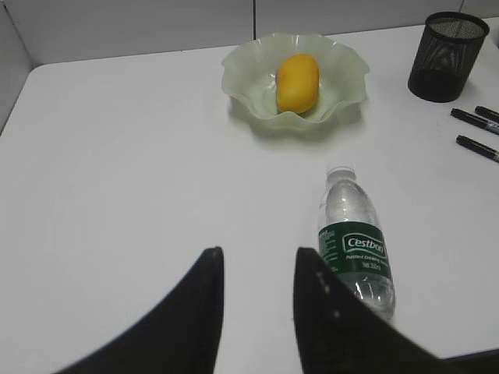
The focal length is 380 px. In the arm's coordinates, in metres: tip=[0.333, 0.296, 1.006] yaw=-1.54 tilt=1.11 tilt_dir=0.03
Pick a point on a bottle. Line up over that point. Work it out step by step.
Bottle: pixel (352, 248)
Where the gripper would land: below the image
Gap right in the image ~ 0.090 m
Gap up in the image ~ 0.125 m
Image right, in the arm's axes = (cos(yaw), sin(yaw)) = (cos(-1.54), sin(-1.54)) = (0.031, -1.000)
Image up, in the arm's axes = (-sin(yaw), cos(yaw)) = (1.000, 0.031)
Move = gap right * image right + gap up * image up = 0.090 * (0.031, -1.000) + 0.125 * (1.000, 0.031) = (0.128, -0.086) m
Goal = tip + move = (0.333, 0.296) + (0.128, -0.086) = (0.461, 0.210) m
Distance to move = sqrt(0.128**2 + (-0.086)**2) = 0.154 m
Lined up to begin with (within 0.02 m)? 0.154 >= 0.02, so no
